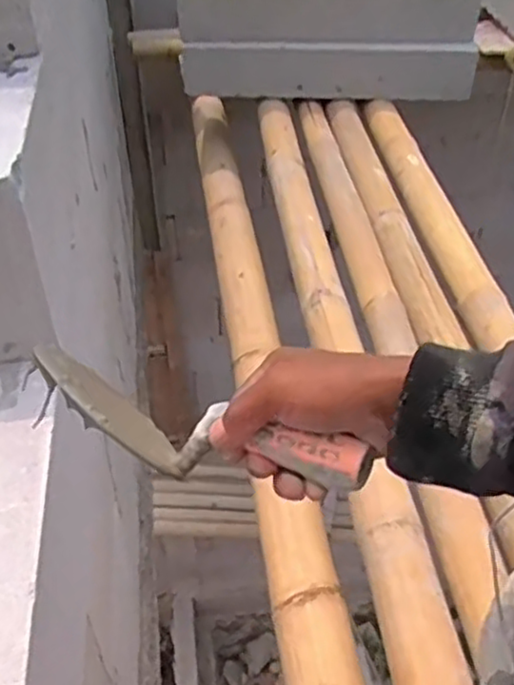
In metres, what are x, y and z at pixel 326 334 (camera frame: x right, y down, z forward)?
(0.095, -0.010, 0.975)

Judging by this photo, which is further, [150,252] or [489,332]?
[150,252]

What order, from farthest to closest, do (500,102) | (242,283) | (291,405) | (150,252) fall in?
(150,252) > (500,102) > (242,283) > (291,405)

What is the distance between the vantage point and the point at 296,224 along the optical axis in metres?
1.19

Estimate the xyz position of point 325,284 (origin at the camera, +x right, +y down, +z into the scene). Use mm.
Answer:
(100, -83, 1048)

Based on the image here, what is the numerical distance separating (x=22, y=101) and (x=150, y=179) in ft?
5.99

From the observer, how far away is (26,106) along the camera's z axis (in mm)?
704

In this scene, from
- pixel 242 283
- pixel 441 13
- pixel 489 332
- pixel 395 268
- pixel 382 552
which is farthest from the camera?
pixel 441 13

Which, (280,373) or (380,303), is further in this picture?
(380,303)

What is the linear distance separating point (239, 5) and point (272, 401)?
1.25 m

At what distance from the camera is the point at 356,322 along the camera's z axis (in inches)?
40.04

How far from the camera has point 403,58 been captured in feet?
4.97

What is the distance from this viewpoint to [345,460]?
1.281 ft

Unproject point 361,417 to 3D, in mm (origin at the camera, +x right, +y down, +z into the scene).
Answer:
(56, 40, 380)

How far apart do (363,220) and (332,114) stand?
0.40 meters

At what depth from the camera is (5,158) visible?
61.6 centimetres

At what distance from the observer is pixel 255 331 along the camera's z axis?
1123 millimetres

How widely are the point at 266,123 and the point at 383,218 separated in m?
0.43

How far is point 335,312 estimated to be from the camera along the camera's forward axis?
1.00 meters

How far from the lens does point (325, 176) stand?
52.24 inches

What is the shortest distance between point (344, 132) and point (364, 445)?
114.6 cm

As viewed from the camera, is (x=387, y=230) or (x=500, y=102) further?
(x=500, y=102)

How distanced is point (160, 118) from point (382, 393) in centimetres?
214.6
